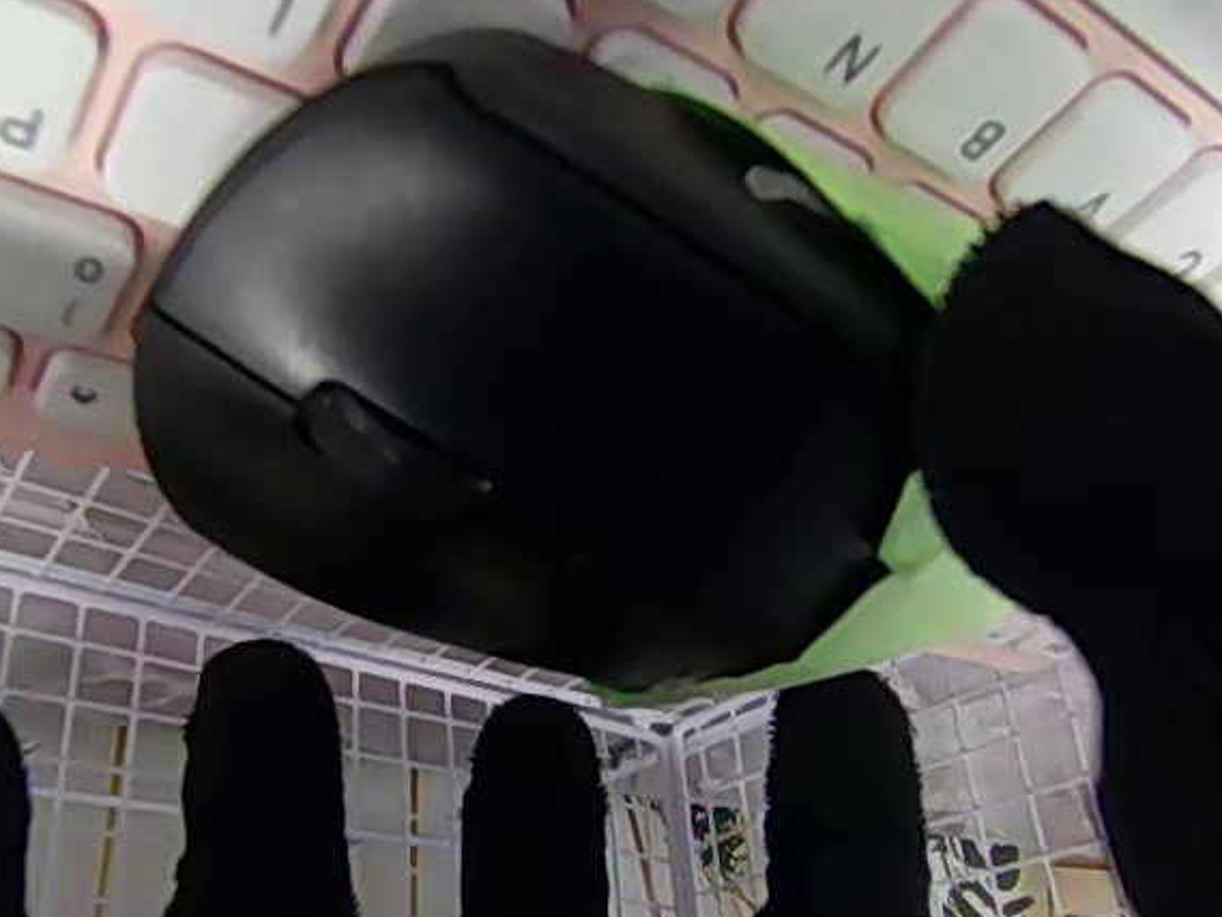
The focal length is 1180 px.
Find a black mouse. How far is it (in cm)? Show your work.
Pixel: (535, 338)
Opposite edges: (187, 223), (893, 506)
Size in pixels = √((893 − 187)² + (506 − 223)²) = 761 px
Real size ≈ 6.6 cm
Distance = focal length × real size / size in pixels = 1180 × 6.6 / 761 = 10.2 cm
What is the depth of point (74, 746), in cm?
36.5
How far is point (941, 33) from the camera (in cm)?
10.2
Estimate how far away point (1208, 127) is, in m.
0.117
